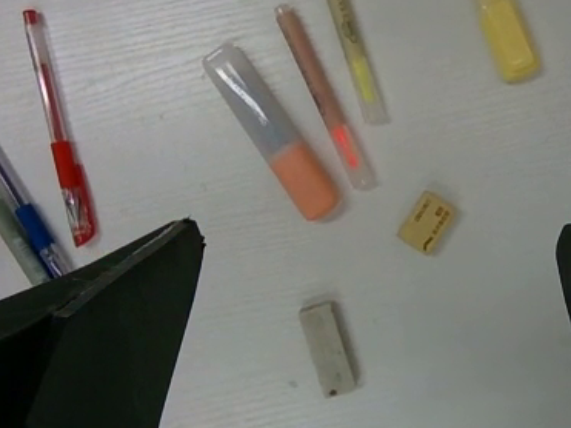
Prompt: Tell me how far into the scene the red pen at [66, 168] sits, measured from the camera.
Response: Roughly 36.8 cm from the viewpoint.

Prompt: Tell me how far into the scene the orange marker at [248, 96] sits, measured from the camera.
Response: Roughly 36.7 cm from the viewpoint.

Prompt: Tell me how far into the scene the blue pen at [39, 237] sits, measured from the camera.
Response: Roughly 36.8 cm from the viewpoint.

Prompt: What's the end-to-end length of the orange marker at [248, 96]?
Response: around 11.9 cm

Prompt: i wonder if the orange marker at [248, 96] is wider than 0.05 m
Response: no

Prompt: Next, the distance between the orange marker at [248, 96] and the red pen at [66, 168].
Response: Best guess: 12.0 cm.

